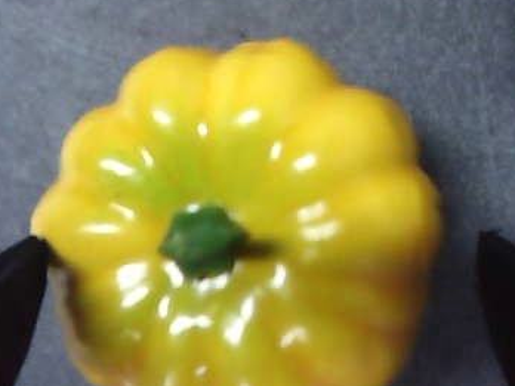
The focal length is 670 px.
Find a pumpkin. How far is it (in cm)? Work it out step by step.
Location: (240, 240)
Edges: (100, 385), (386, 99)
Apparent span = √((386 − 100)² + (385 − 99)²) = 404 px
True span ≈ 6.6 cm
Depth = focal length × true span / apparent span = 670 × 6.6 / 404 = 10.9 cm
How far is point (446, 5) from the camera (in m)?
0.177
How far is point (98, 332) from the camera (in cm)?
10.8
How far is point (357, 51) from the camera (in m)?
0.176
